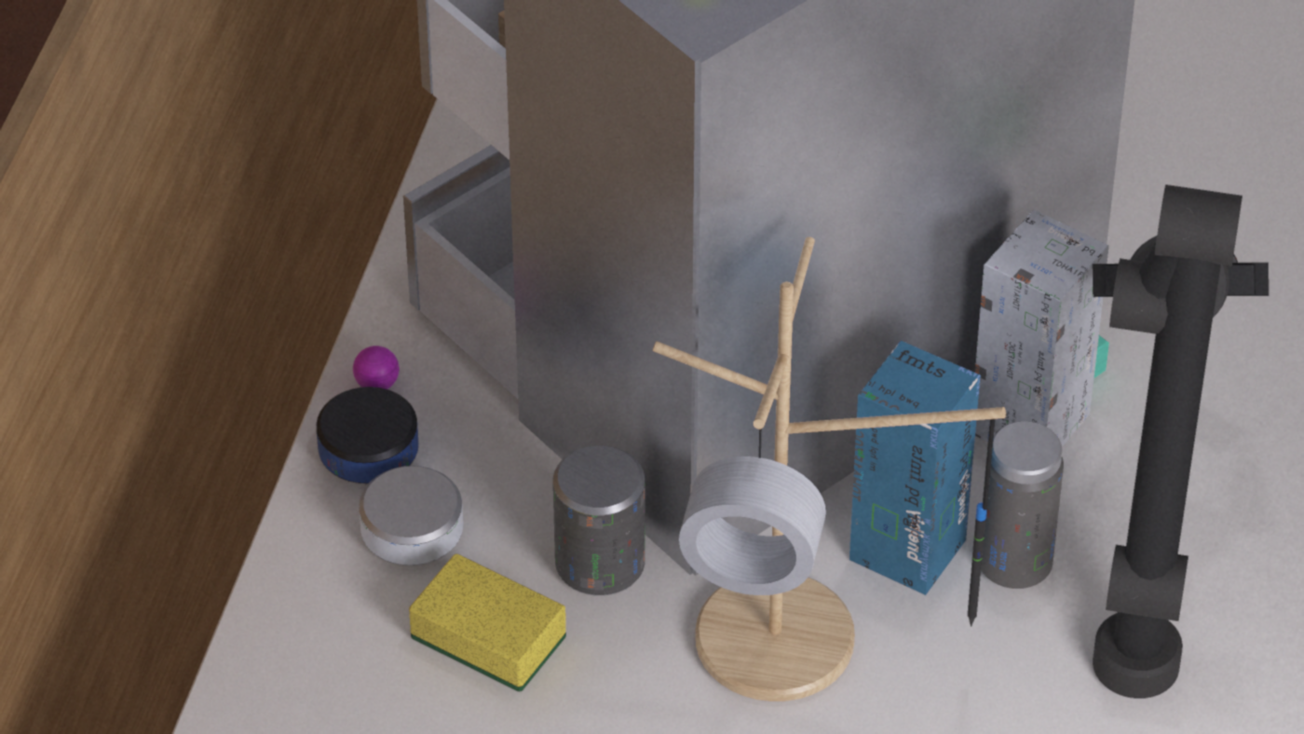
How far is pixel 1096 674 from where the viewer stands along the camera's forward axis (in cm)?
335.6

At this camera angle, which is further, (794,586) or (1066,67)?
(1066,67)

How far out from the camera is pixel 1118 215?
146.12 inches

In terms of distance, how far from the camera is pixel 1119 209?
12.195 ft

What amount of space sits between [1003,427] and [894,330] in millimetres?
133

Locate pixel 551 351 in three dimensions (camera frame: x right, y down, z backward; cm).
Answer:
(-8.2, -1.3, -343.1)

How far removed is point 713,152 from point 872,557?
0.482m

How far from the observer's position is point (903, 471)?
3.326 meters

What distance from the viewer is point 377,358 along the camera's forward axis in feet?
11.625

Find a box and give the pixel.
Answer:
(913, 469)

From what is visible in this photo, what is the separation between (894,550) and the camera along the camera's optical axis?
11.156 ft

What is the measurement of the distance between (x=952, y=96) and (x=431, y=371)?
1.882ft

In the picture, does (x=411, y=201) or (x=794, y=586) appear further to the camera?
(x=411, y=201)

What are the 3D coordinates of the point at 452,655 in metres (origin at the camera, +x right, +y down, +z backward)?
(-0.161, 0.232, -3.370)

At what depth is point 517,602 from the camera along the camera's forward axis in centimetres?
336.4

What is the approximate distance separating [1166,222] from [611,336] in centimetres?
48.3

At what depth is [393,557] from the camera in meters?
3.431
